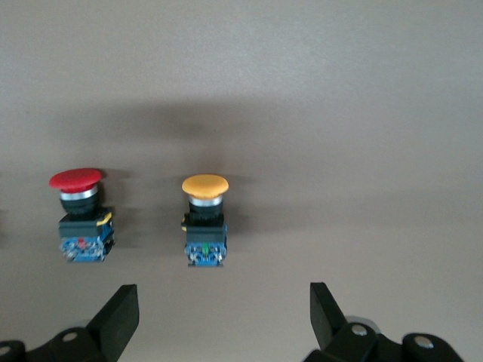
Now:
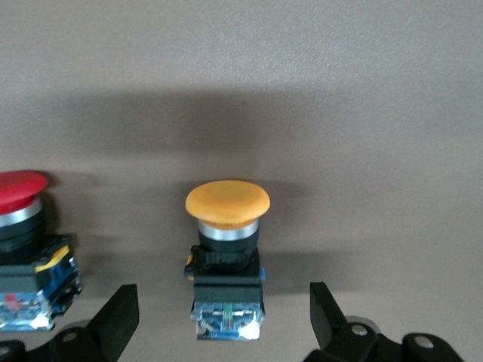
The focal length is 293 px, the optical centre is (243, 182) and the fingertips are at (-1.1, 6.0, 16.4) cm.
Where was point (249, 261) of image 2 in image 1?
[217, 218]
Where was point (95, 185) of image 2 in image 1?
[127, 177]
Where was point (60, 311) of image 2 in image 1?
[106, 252]
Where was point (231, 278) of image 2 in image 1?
[207, 228]
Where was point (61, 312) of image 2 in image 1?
[106, 253]
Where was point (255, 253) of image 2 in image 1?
[221, 216]
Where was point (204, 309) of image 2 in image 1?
[191, 247]
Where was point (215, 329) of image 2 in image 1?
[198, 259]
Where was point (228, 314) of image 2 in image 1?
[205, 250]
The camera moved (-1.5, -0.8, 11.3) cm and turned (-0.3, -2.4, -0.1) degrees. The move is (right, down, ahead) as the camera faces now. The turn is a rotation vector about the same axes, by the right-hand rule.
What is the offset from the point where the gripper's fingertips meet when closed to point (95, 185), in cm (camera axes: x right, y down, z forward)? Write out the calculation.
Same point in image 1: (127, 177)
Lens distortion: small
With the camera's turn undone = (127, 177) rotated by (0.3, 2.4, 0.1) degrees = (141, 175)
Parallax in x = 141 - 95 = 46 px
Pixels from centre = 141 - 243 = -102 px
Depth = (focal length × move right - pixels from centre × move ahead) / parallax = (293 × (-1.5) - (-102) × 11.3) / 46 = (-439.5 - (-1152.6)) / 46 = 713.1 / 46 = 15.5 cm
Right of the camera = (x - centre x) × depth / focal length = (95 - 243) × 15.5 / 293 = -7.8 cm
Down from the camera = (y - centre y) × depth / focal length = (185 - 182) × 15.5 / 293 = 0.2 cm
From the fingertips = (right, down, depth) - fingertips = (-7.8, 0.2, 15.5) - (-1.1, 6.0, 16.4) = (-6.7, -5.8, -0.9) cm
Between the fingers? no
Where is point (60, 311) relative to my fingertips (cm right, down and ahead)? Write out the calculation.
Same point in image 1: (106, 252)
Lens distortion: small
With the camera's turn undone = (106, 252) rotated by (0.3, 2.4, 0.1) degrees = (121, 249)
Parallax in y = 249 - 311 = -62 px
Pixels from centre = 249 - 182 = 67 px
Depth = (focal length × move down - pixels from centre × move ahead) / parallax = (293 × (-0.8) - 67 × 11.3) / (-62) = (-234.4 - 757.1) / (-62) = -991.5 / (-62) = 16.0 cm
Right of the camera = (x - centre x) × depth / focal length = (60 - 243) × 16.0 / 293 = -10.0 cm
Down from the camera = (y - centre y) × depth / focal length = (311 - 182) × 16.0 / 293 = 7.0 cm
From the fingertips = (right, down, depth) - fingertips = (-10.0, 7.0, 16.0) - (-1.1, 6.0, 16.4) = (-8.9, 1.0, -0.4) cm
Between the fingers? no
